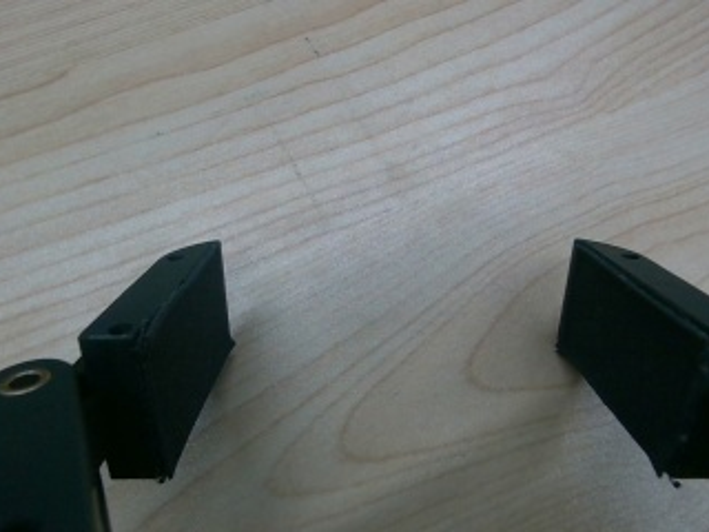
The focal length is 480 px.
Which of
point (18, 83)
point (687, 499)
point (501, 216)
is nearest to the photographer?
point (687, 499)

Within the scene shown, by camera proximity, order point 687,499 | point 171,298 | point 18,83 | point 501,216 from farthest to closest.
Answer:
point 18,83, point 501,216, point 687,499, point 171,298

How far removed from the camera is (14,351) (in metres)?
0.10

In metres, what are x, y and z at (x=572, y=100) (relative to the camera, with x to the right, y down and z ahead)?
(0.061, -0.046, 0.133)

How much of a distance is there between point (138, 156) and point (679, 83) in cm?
15.1

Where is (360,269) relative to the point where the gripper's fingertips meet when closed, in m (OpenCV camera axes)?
(-0.009, -0.001, 0.000)

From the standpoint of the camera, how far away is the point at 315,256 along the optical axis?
0.11 m

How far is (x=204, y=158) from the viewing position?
0.13m

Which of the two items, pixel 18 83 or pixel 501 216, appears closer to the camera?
pixel 501 216

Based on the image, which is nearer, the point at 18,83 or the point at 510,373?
the point at 510,373

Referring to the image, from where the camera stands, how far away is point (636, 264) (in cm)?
7.7

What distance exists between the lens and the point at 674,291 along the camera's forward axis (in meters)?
0.07

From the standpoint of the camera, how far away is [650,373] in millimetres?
69

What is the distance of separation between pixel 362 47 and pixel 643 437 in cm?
12.3

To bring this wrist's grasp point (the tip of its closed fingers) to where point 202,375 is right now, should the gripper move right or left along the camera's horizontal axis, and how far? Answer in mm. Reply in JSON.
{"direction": "left", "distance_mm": 35}

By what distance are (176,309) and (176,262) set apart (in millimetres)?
14

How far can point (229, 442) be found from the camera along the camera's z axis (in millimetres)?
96

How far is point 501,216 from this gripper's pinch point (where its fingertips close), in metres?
0.03

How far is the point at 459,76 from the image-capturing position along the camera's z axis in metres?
0.14

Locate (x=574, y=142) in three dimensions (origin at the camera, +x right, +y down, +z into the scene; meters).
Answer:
(0.058, -0.033, 0.127)

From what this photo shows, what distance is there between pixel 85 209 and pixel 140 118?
0.03 m

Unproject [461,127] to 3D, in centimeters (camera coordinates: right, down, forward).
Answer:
(2.9, -3.7, 12.9)

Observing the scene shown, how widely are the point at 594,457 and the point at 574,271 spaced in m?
0.04

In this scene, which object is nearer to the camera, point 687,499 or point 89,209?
point 687,499

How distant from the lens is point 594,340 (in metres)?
0.08

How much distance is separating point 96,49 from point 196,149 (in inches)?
2.06

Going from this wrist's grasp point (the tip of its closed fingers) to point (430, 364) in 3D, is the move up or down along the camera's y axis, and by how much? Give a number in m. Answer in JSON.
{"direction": "down", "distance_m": 0.019}
